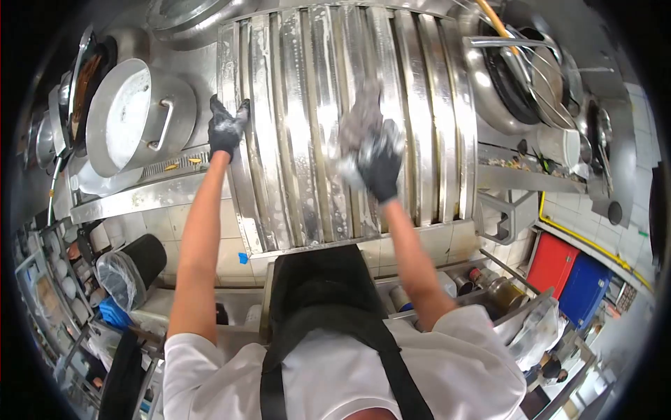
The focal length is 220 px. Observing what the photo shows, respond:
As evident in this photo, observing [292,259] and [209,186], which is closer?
[209,186]

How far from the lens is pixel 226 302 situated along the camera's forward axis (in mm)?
1554

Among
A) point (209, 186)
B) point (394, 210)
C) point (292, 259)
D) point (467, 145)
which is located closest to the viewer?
point (209, 186)

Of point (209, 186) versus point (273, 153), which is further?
point (273, 153)

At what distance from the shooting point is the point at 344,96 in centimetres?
43.5

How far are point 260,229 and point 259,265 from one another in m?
1.06

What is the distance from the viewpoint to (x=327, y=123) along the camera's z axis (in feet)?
1.44

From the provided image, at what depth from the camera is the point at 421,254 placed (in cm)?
40.0

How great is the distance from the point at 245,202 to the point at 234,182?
5.4 cm

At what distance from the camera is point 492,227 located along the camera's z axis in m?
1.59

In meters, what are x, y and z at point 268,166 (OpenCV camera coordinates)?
(-0.159, -0.110, 0.451)

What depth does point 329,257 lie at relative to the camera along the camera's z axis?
30.09 inches

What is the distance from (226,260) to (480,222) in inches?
80.12

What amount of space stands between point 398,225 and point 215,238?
1.118 ft

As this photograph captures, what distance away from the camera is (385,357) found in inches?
8.65

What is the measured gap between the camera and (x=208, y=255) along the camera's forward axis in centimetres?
27.5

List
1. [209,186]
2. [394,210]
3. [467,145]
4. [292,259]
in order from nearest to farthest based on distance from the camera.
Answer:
1. [209,186]
2. [394,210]
3. [467,145]
4. [292,259]

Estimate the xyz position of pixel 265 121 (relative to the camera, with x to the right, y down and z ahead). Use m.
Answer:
(-0.162, -0.209, 0.418)

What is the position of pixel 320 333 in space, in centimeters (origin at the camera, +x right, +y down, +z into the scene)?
(-2.6, 16.2, 26.4)

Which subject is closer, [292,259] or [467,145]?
[467,145]

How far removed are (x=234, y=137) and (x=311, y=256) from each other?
0.51 meters

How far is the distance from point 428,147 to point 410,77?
7.25 inches

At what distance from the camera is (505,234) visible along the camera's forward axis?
1.29 meters
